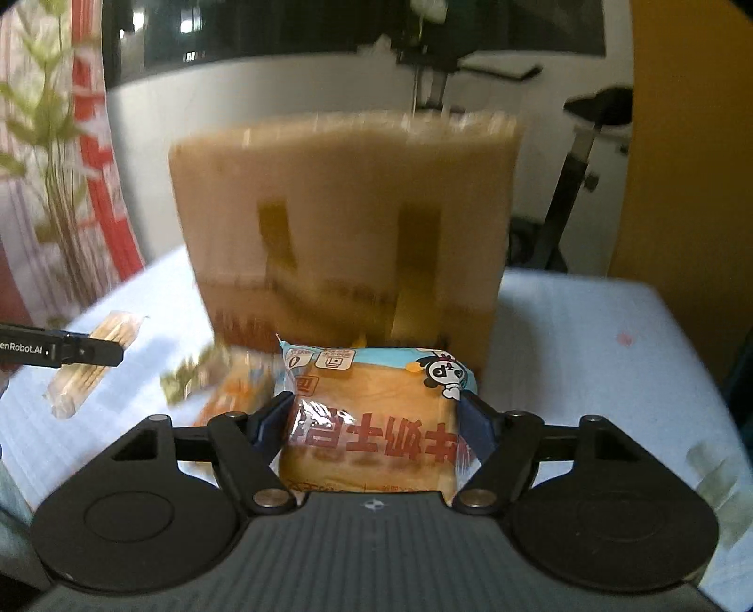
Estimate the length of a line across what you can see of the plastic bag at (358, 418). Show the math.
Physical size ≈ 6.0 cm
Edge pixels: (290, 414), (456, 426)
Size in the image = sqrt((456 - 290)^2 + (426 - 414)^2) = 166 px
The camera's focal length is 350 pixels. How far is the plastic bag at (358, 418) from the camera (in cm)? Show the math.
Depth = focal length * physical size / size in the image = 350 * 6.0 / 166 = 12.7 cm
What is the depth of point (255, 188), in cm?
24.8
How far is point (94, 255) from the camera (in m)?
0.65
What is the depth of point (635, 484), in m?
0.05
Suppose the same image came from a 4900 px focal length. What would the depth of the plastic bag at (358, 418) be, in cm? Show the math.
Depth = focal length * physical size / size in the image = 4900 * 6.0 / 166 = 177.1 cm
